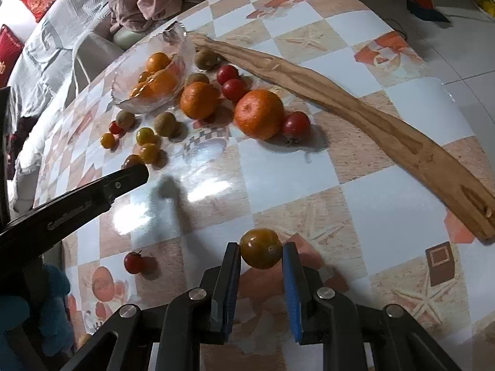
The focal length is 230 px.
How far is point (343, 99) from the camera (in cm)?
15.6
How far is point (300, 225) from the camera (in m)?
0.15
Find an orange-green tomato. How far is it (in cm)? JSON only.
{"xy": [260, 244], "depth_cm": 11.7}
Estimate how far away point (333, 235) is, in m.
0.14
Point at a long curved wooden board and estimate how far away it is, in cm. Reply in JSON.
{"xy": [421, 156], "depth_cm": 12.3}
